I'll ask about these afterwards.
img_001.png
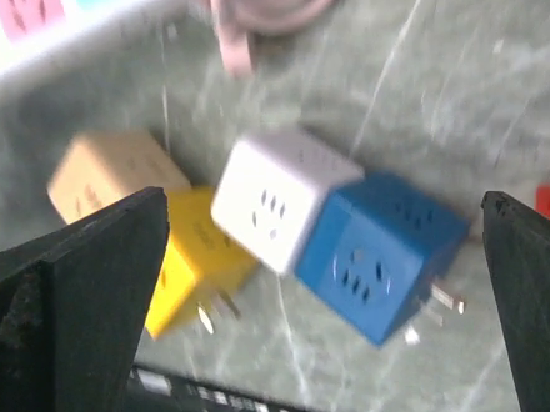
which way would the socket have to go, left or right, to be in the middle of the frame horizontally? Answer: right
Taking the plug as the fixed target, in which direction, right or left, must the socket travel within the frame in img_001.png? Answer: right
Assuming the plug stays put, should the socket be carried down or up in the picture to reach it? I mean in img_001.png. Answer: down
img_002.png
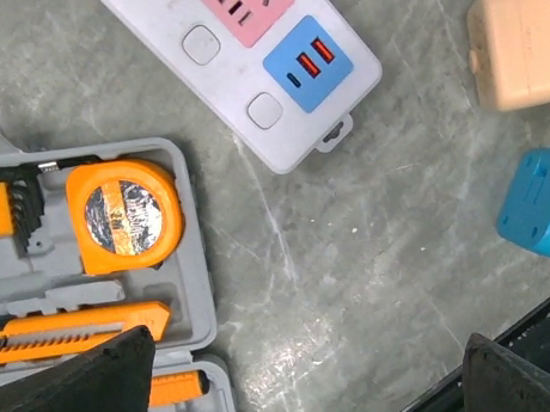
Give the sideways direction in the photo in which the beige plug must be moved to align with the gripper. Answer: left
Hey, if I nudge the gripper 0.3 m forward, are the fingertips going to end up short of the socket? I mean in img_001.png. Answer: No
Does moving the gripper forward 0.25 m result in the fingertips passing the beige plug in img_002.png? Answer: Yes
